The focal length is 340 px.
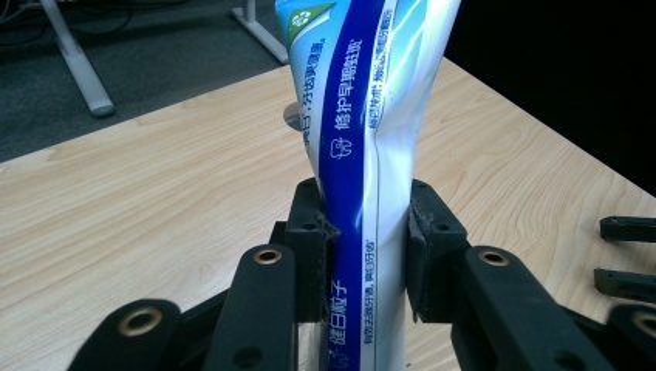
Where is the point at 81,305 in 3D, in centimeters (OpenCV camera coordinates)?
(-16.3, 7.9, 21.9)

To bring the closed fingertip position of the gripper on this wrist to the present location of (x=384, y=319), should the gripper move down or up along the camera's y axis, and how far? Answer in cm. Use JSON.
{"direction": "down", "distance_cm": 2.5}

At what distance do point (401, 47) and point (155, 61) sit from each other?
149.6cm

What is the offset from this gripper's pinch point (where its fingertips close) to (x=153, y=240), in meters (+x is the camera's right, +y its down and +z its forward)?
(-0.141, 0.034, 0.139)

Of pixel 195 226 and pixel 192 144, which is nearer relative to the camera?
pixel 195 226

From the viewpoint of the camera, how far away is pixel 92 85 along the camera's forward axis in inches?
44.66

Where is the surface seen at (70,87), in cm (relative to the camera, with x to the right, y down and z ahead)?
(-89.9, -34.4, 116.0)

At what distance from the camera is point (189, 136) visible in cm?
31.7

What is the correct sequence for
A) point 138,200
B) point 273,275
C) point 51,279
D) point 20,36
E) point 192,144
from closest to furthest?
point 273,275
point 51,279
point 138,200
point 192,144
point 20,36

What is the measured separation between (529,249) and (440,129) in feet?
0.503

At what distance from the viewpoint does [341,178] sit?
82mm

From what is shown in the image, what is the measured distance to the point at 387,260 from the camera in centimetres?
8.3

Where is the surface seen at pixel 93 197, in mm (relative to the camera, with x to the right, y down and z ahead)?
(-187, 9, 266)

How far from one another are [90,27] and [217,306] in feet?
5.801

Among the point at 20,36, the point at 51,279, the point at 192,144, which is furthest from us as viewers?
the point at 20,36

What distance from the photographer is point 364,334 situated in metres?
0.080

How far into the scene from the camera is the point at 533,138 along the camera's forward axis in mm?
392

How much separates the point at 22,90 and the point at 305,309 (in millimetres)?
1502

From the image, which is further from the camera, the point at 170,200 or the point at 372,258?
the point at 170,200

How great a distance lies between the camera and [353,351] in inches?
3.16

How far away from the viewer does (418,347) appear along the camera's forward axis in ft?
0.761

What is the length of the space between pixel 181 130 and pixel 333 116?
28.0 centimetres

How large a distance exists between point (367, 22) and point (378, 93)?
0.018m

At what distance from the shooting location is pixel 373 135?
0.258ft

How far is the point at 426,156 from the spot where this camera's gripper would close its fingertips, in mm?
251

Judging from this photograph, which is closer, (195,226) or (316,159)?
(316,159)

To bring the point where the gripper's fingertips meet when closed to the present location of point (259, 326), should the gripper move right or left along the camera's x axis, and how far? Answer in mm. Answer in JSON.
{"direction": "left", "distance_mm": 21}
